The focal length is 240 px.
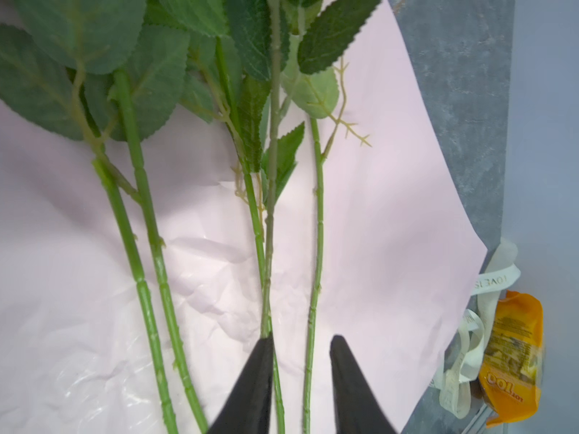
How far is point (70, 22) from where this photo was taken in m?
0.08

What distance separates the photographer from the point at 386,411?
26.9 cm

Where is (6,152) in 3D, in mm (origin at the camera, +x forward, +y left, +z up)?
(106, 119, 25)

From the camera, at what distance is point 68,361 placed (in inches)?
4.89

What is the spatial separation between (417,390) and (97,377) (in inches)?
12.43

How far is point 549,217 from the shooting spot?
34.8cm

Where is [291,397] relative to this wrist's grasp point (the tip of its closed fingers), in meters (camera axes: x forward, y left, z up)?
(0.106, 0.000, -0.088)

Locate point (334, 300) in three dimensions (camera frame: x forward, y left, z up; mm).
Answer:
(212, -39, -67)

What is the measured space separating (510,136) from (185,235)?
17.75 inches

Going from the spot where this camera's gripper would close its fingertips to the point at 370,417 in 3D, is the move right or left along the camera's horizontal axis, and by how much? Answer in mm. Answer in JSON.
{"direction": "right", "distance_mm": 18}

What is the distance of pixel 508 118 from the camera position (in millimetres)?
343

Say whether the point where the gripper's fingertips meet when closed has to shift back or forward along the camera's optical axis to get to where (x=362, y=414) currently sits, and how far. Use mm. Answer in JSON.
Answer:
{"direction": "back", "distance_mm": 35}

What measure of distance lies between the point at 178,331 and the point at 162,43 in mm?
133

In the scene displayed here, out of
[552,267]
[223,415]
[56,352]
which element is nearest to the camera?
[223,415]

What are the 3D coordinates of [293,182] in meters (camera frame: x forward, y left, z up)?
(0.177, -0.003, 0.024)

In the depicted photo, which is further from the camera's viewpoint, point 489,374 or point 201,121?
point 489,374

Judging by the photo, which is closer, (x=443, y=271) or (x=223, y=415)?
(x=223, y=415)

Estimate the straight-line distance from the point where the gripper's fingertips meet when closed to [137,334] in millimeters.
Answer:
97

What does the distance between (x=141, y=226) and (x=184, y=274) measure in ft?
0.11

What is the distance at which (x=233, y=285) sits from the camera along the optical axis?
16.3 cm

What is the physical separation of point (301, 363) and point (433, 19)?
1.064 feet

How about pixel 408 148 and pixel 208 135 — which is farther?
pixel 408 148

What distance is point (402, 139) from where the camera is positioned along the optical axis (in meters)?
0.23

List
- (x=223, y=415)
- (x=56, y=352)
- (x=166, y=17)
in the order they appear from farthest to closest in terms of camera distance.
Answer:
(x=56, y=352)
(x=166, y=17)
(x=223, y=415)

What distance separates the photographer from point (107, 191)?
106mm

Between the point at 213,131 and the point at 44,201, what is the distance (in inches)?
3.30

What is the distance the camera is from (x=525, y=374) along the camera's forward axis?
1.069 feet
